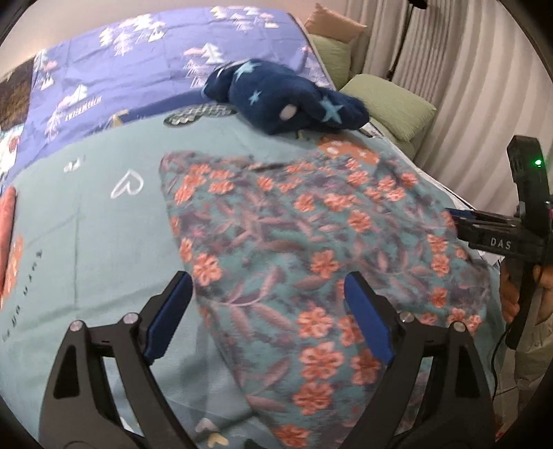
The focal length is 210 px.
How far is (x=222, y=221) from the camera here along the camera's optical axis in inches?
5.98

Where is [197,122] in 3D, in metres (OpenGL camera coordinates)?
(-0.120, 0.165, -0.329)

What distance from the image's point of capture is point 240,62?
0.35 meters

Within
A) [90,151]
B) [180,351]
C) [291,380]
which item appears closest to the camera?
[291,380]

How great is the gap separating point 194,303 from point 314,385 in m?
0.09

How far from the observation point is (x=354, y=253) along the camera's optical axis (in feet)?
0.47

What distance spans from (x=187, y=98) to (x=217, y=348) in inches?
25.36

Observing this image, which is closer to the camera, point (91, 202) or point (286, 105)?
point (91, 202)

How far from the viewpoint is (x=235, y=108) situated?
39.2 cm

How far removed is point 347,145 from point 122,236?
13.88 inches

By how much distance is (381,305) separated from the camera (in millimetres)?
78

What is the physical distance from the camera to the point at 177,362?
0.326 ft

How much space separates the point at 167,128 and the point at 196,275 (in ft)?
0.96

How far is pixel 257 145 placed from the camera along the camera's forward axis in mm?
286

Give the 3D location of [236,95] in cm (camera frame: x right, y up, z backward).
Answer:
(-5.7, 22.6, -34.3)

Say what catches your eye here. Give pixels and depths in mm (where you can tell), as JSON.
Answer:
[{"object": "single floral garment", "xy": [311, 241], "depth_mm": 147}, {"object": "curtain", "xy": [484, 86]}]

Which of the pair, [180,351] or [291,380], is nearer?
[291,380]

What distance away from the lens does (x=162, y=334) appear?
0.230 ft
